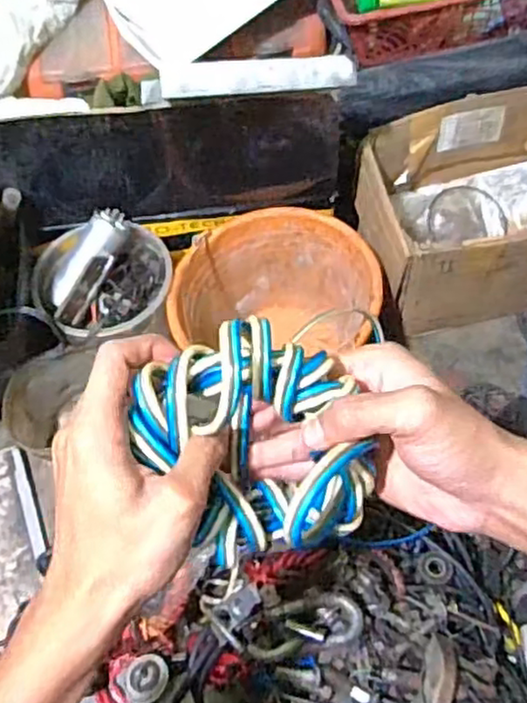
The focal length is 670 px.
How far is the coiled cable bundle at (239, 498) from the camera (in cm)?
32.6
